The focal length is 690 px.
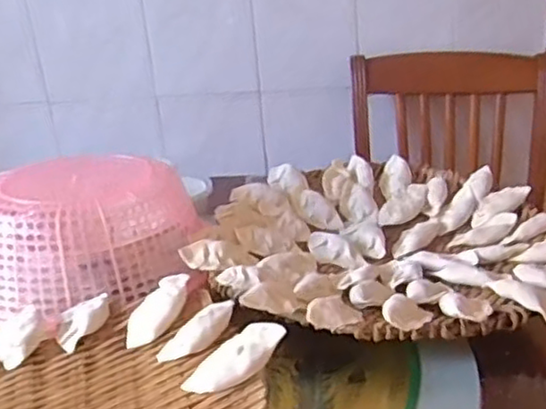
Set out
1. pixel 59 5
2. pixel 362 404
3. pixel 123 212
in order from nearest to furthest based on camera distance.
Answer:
1. pixel 362 404
2. pixel 123 212
3. pixel 59 5

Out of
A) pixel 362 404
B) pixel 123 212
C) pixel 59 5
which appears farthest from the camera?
pixel 59 5

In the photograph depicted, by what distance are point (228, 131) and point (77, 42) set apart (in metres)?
0.33

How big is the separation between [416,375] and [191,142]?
3.349 feet

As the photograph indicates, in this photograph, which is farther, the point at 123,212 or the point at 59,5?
the point at 59,5

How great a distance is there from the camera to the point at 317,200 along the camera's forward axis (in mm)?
856

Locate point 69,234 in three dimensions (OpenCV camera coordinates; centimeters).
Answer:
(-18.8, 3.1, 68.4)

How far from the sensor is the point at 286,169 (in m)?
0.88

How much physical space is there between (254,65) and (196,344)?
38.04 inches

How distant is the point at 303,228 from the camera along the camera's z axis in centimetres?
80.5

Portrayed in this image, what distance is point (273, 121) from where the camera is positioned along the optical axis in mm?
1491

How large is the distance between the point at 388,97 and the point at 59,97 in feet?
2.14

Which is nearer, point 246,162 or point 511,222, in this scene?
point 511,222

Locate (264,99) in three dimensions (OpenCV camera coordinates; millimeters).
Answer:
(-8, -216, 1473)

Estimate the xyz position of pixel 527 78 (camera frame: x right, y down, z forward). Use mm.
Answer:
(521, -256, 1359)

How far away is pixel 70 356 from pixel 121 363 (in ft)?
0.17

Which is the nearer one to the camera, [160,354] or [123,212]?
[160,354]

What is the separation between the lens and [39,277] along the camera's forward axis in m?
0.69

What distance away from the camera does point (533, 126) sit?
1.39 metres

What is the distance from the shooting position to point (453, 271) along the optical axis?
2.233ft

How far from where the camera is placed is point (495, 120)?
139.9 cm

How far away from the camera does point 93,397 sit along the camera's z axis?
0.55 m

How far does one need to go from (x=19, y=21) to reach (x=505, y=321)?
115.1cm
